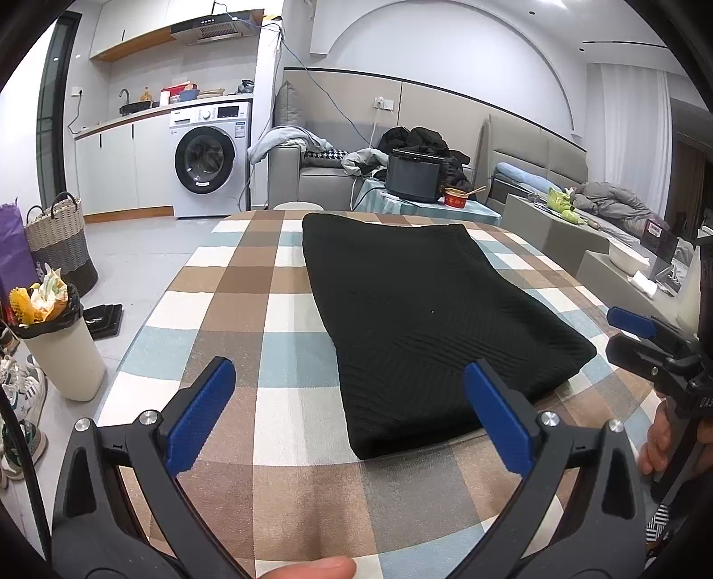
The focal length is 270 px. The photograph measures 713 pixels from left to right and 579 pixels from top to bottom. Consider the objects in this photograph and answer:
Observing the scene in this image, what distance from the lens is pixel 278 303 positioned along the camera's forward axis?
30.9 centimetres

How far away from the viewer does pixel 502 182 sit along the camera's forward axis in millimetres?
2170

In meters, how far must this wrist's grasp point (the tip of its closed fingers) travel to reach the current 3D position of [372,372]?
0.09

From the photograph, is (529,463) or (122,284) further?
(122,284)

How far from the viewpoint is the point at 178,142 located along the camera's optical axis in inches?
63.55

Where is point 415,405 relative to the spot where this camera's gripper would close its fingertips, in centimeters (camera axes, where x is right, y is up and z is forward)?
(4.9, -5.5, 5.1)

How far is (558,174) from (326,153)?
104.68 inches

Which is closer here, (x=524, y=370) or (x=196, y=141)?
(x=524, y=370)

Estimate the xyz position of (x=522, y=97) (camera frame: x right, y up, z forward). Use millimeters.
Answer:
(1911, 2025, 2057)

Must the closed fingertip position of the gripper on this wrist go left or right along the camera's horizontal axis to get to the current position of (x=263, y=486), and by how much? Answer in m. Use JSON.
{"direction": "left", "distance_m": 0.054}

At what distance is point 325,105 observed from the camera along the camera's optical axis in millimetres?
2073

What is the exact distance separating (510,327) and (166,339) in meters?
0.37

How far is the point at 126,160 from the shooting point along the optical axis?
1619 millimetres

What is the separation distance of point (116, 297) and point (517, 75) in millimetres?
3966

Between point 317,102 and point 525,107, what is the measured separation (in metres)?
2.25

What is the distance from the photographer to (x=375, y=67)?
1.95m

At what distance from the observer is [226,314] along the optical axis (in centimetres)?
28.0

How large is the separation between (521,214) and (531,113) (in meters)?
2.38

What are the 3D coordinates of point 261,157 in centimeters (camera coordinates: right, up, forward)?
(-58.9, 84.0, 167.6)

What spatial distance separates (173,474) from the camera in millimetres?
51

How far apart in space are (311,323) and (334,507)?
18.7 centimetres

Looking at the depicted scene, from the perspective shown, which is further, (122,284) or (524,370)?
(122,284)

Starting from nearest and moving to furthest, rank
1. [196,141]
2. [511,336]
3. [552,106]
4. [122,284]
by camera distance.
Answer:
[511,336], [122,284], [196,141], [552,106]

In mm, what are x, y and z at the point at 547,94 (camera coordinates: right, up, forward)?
(2349, 2202, 2013)

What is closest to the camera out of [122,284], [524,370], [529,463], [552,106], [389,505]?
[529,463]

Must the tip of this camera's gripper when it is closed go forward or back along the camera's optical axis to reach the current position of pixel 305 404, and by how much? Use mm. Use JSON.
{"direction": "forward", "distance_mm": 66}

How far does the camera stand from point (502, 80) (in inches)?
78.02
